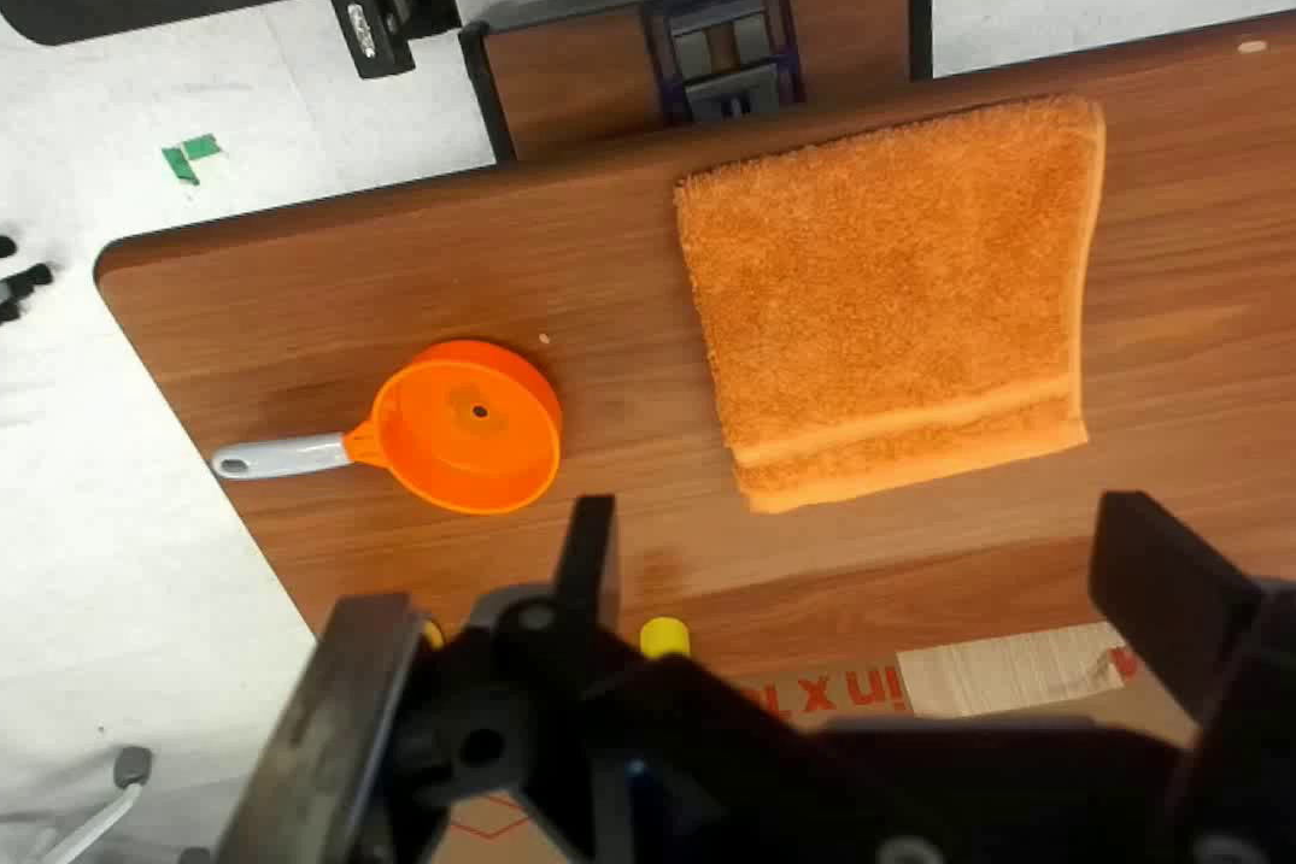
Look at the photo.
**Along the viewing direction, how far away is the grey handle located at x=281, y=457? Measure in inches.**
17.8 in

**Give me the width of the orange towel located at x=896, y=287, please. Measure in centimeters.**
18.0 cm

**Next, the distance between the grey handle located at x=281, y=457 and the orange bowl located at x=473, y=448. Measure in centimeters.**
9.6 cm

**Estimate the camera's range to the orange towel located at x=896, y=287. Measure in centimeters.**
40.8 cm

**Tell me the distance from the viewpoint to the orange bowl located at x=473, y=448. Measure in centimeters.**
46.1 cm

